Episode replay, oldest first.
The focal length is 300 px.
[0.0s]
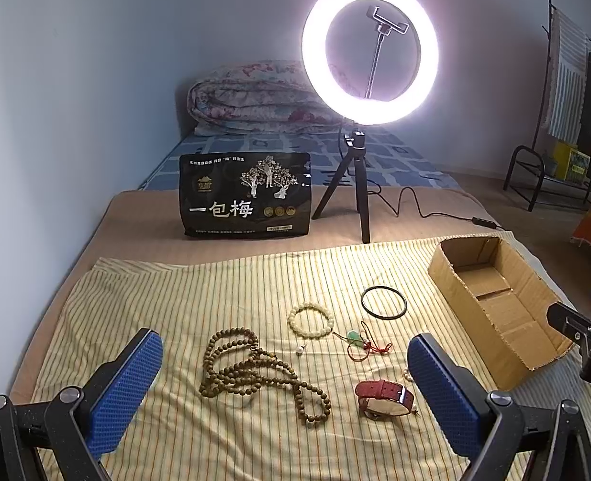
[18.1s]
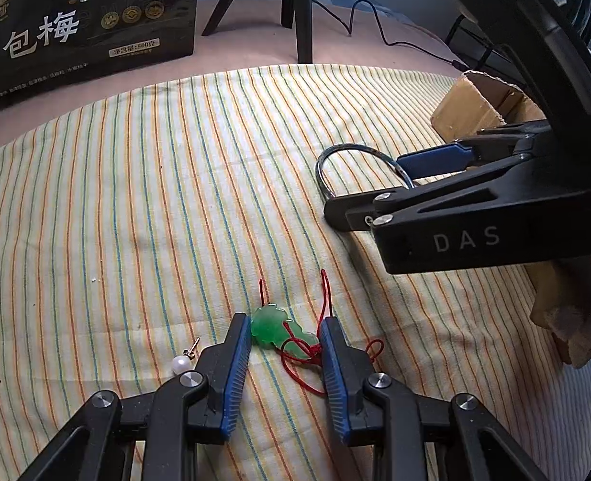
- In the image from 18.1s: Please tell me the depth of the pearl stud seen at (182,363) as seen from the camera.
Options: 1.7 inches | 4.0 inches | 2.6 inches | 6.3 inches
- 4.0 inches
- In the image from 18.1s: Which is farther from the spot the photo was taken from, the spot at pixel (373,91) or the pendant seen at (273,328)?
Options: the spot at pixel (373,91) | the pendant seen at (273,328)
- the spot at pixel (373,91)
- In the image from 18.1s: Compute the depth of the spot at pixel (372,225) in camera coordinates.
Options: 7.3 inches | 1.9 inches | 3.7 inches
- 3.7 inches
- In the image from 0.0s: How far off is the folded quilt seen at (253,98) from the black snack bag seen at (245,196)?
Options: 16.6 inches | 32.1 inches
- 32.1 inches
